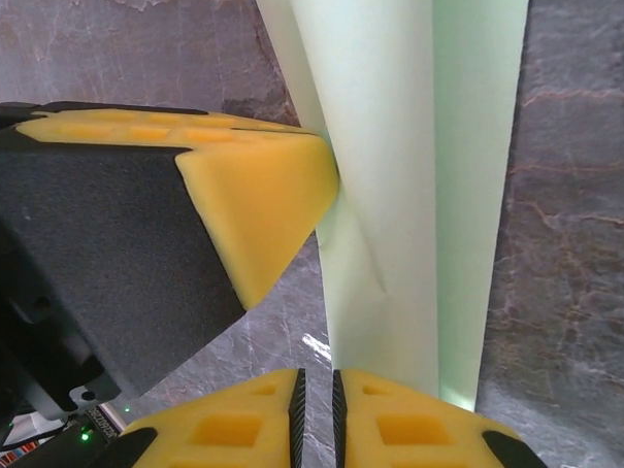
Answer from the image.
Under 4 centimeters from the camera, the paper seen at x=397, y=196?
No.

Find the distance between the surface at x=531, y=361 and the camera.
8.5 centimeters.

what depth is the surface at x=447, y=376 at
9.7 centimeters.

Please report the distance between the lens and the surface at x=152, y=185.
7.0 centimeters.

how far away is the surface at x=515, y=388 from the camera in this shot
9.0 centimeters.

